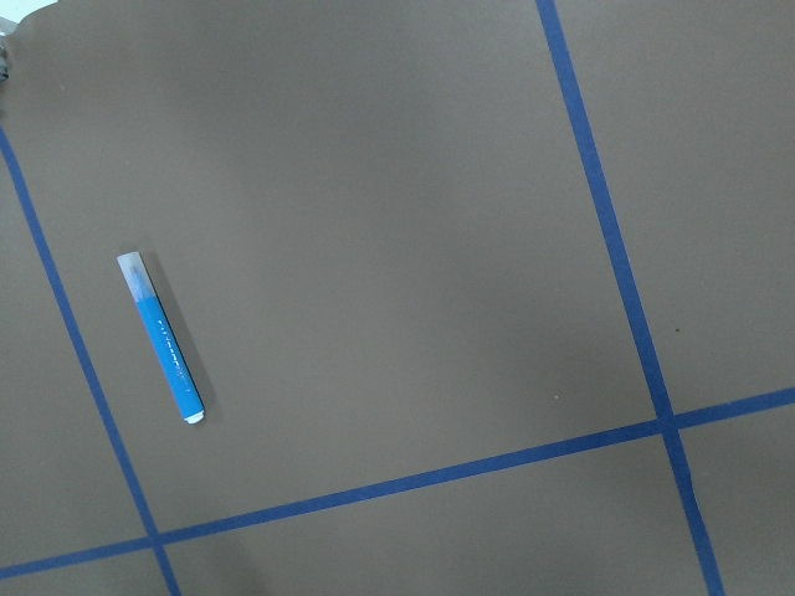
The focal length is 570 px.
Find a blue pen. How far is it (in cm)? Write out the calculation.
Location: (189, 402)
Endpoints: (126, 253), (197, 421)
Apparent span = √((197 − 126)² + (421 − 253)²) = 182 px
Real span ≈ 13.4 cm
Distance = focal length × real span / apparent span = 570 × 13.4 / 182 = 42.0 cm
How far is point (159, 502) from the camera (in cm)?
45.2
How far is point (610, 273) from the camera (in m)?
0.36
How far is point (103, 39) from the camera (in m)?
0.41
